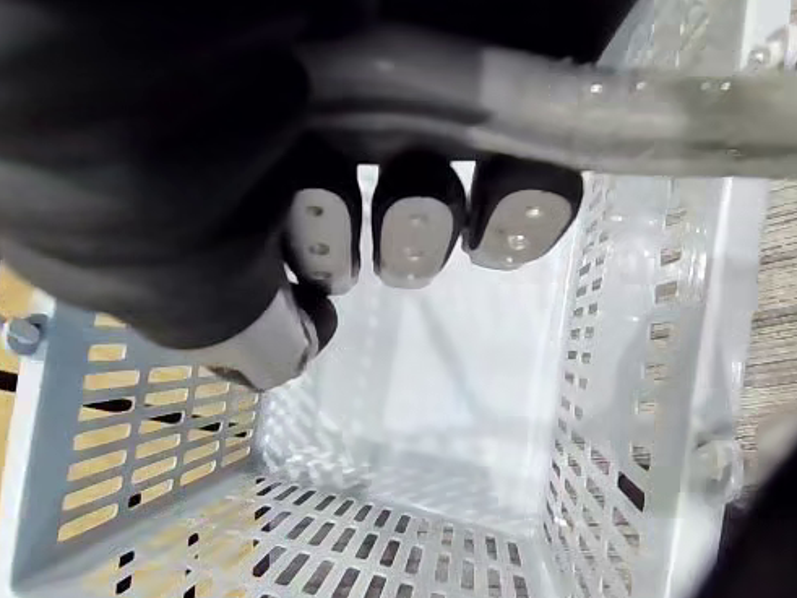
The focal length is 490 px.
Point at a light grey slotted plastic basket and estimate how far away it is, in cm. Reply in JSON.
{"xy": [489, 486], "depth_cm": 30.3}
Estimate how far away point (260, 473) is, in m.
0.343
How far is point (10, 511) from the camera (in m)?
0.210
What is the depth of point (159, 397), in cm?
27.8
